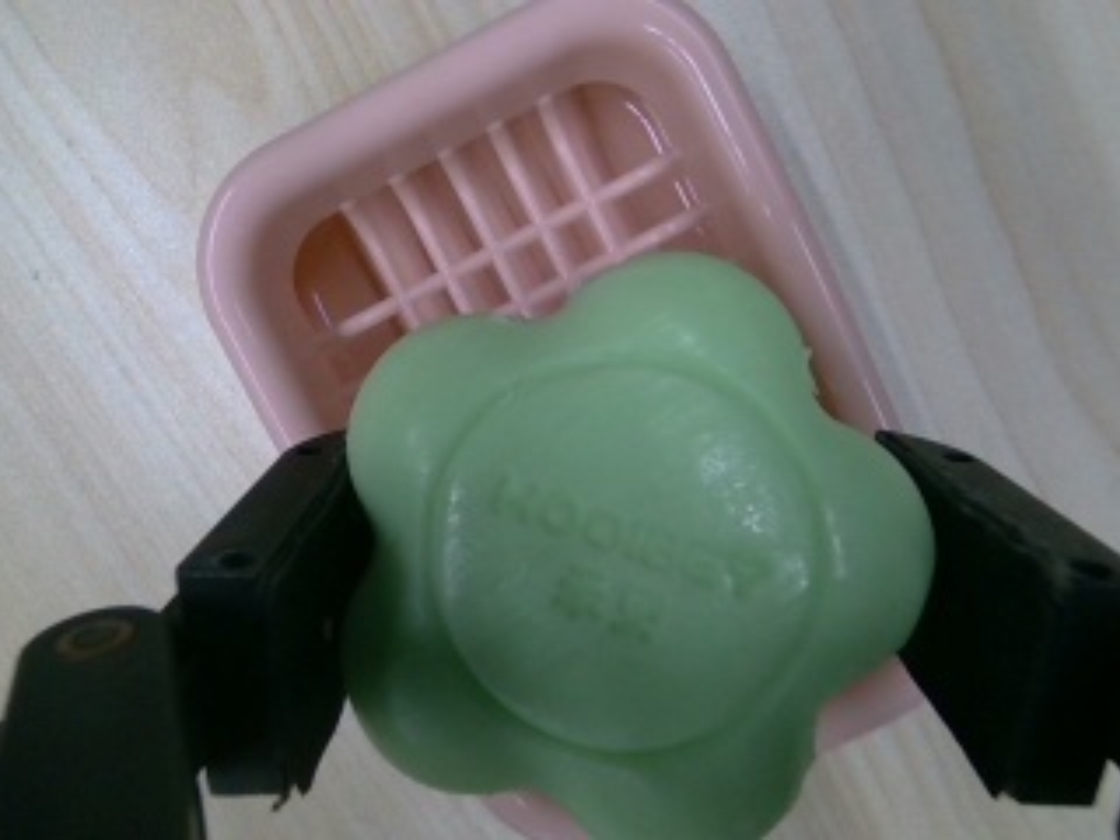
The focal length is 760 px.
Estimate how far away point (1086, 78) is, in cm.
13.5
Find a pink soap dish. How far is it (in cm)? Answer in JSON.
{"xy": [558, 152], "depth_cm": 12.3}
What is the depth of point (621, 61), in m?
0.107
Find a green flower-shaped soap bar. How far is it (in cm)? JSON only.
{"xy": [652, 568], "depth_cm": 7.1}
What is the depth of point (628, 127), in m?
0.124
